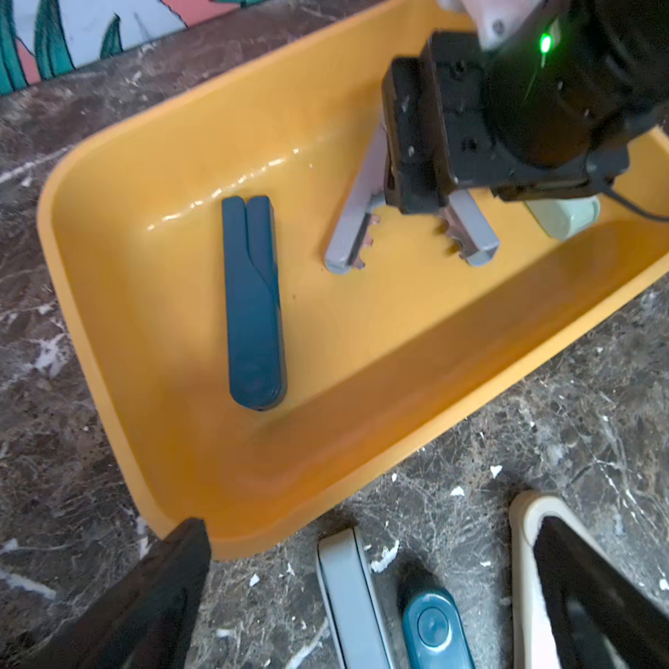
From the wrist camera's view, which side of the folded dark teal pruning pliers @ (251,303) faces away from the gripper: right or left?
(A) left (B) right
(A) left
In a horizontally flipped print of this photo, which half, right or left, should you tell a friend to check for the part of the storage box @ (76,303)?
(A) right (B) left
(A) right
